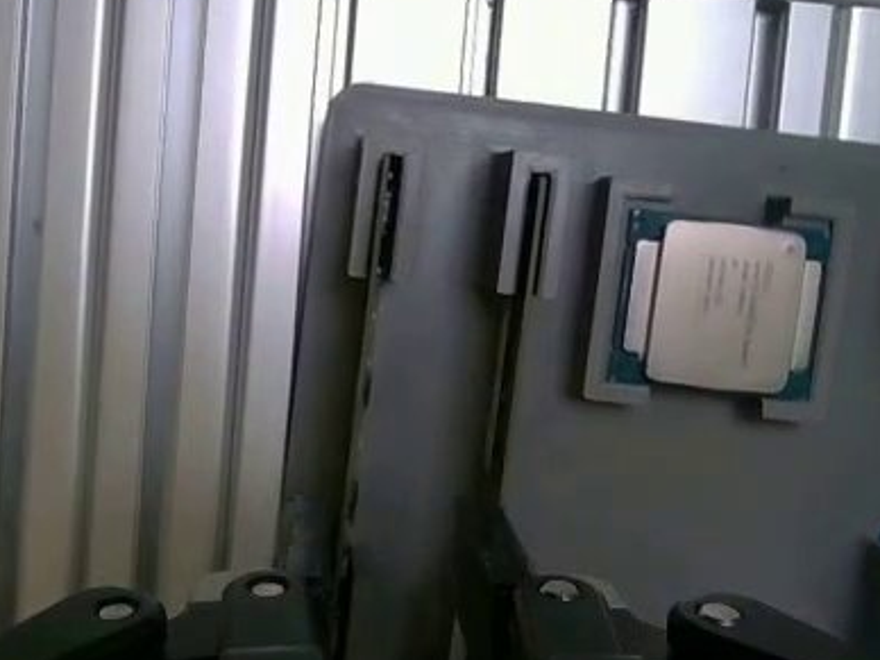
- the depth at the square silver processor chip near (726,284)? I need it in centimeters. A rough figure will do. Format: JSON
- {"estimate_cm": 23}
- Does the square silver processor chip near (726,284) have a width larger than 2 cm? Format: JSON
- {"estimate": true}
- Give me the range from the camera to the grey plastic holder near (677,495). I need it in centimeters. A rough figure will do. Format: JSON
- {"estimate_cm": 24}
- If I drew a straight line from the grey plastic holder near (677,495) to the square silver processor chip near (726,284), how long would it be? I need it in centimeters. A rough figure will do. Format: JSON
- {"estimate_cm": 6}
